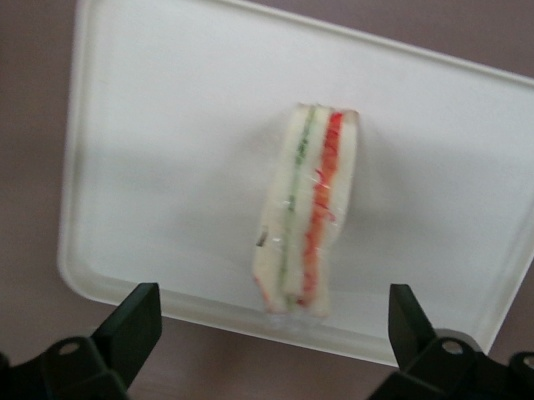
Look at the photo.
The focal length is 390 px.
Query: Photographed from the same distance, which would take up fewer pixels in the image, the sandwich or the cream tray at [165, 100]?
Result: The sandwich
Query: If a short strip of tape had to go all the way around its width, which is it less likely to reach around, the cream tray at [165, 100] or the sandwich?
Result: The cream tray
